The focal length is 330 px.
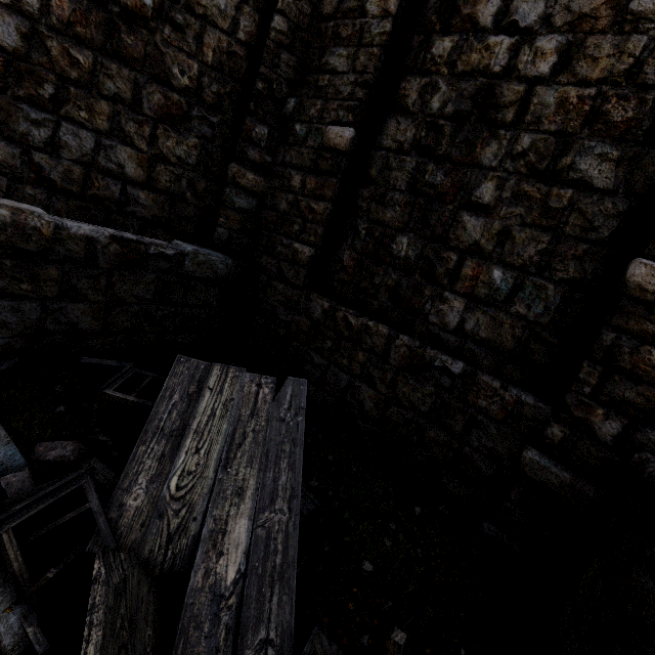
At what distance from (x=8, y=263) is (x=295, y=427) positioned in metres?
3.07

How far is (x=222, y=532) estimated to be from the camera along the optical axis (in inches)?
98.3

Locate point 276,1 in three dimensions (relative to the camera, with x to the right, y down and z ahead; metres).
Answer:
(-0.69, -4.45, 4.47)

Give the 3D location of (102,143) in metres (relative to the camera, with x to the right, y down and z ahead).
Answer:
(-3.16, -2.58, 4.60)

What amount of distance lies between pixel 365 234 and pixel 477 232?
146 centimetres

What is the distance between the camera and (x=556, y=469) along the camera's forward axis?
3.16 m

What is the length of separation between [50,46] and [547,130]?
6015 mm

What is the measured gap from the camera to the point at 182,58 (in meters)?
4.55

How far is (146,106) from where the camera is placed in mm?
4617

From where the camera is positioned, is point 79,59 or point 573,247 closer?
point 573,247

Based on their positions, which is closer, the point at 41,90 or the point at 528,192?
the point at 528,192

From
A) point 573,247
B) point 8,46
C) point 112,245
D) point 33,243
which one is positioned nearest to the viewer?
point 33,243

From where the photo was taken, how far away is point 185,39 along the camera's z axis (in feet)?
14.7

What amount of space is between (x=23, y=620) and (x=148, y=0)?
21.1 feet

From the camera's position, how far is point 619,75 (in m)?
3.19

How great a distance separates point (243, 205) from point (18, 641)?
503 cm

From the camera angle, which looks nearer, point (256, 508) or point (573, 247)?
point (256, 508)

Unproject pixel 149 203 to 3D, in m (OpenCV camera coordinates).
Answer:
(-2.73, -1.91, 5.04)

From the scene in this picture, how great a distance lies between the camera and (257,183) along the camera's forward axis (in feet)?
16.9

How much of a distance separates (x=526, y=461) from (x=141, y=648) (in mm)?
3420

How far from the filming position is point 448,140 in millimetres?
4035

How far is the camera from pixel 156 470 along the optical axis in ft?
8.95

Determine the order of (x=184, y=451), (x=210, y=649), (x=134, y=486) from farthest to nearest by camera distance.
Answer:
(x=184, y=451) > (x=134, y=486) > (x=210, y=649)
